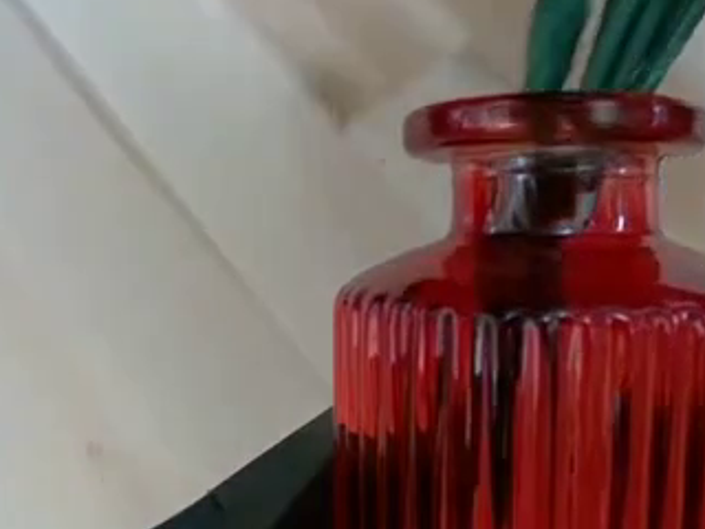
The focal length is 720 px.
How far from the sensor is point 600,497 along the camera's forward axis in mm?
63

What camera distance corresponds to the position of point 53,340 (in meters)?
0.19

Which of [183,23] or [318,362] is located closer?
[318,362]

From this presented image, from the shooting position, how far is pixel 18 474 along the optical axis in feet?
0.57

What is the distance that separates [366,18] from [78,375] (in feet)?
0.40

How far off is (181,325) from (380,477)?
118mm

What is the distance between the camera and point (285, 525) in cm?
6.7

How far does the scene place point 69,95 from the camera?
0.21 metres

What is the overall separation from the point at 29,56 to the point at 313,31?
80 millimetres

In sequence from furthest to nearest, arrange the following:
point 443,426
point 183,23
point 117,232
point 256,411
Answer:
point 183,23 → point 117,232 → point 256,411 → point 443,426

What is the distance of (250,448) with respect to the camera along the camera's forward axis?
6.64 inches

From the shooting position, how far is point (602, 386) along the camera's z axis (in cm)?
6.3

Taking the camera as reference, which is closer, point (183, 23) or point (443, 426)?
point (443, 426)

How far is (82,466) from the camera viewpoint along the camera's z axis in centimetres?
17.4

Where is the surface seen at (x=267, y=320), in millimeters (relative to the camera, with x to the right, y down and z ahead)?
(-20, 14, 180)

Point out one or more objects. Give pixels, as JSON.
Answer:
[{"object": "red ribbed glass vase", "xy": [551, 419]}]

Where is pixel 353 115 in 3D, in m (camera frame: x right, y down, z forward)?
(0.001, -0.040, 0.198)

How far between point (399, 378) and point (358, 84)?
0.14 metres
